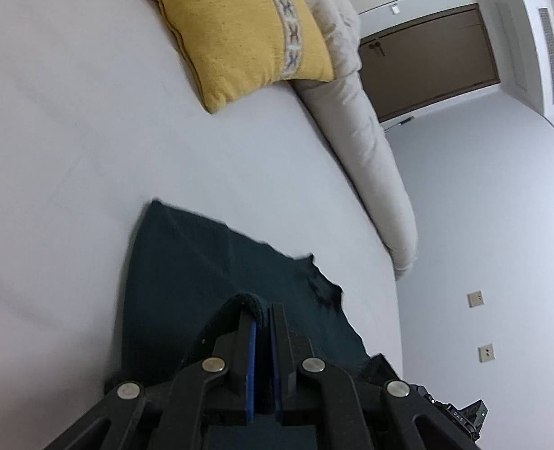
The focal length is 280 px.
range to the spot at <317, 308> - 14.9 inches
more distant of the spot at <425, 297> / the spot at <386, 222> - the spot at <425, 297>
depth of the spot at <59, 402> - 3.7 inches
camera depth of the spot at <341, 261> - 20.9 inches
